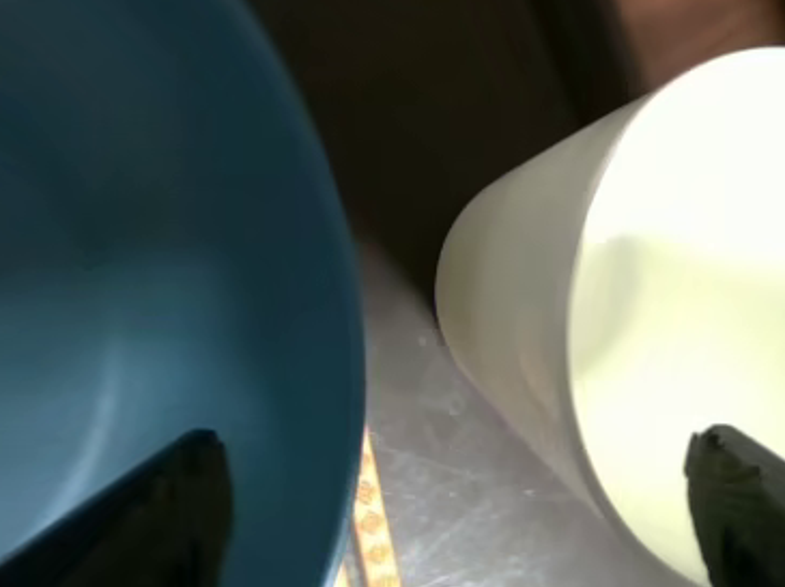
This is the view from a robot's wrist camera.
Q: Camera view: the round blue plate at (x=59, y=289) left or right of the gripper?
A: To grasp the round blue plate at (x=59, y=289), the jaws have to slide left.
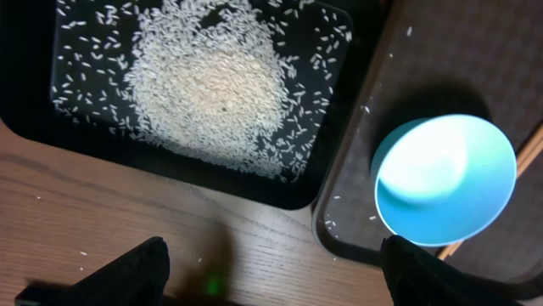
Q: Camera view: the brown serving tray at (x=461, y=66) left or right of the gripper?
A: To grasp the brown serving tray at (x=461, y=66), the jaws have to slide right.
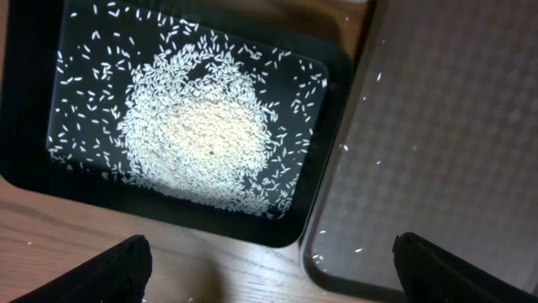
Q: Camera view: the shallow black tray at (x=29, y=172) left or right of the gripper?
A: To grasp the shallow black tray at (x=29, y=172), the jaws have to slide left.
